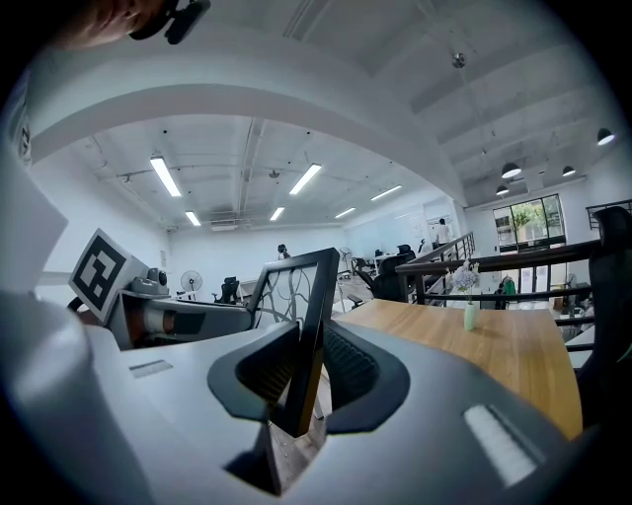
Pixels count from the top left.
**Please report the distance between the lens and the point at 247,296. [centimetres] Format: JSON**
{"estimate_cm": 551.6}

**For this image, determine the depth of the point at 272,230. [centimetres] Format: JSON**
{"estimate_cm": 600.7}

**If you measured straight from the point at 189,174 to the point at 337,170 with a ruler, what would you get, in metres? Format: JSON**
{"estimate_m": 3.852}

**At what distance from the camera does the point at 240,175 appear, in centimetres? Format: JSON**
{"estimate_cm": 313.7}

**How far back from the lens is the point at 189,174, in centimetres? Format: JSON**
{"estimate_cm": 248.4}

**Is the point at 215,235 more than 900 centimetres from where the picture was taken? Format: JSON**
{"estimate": false}

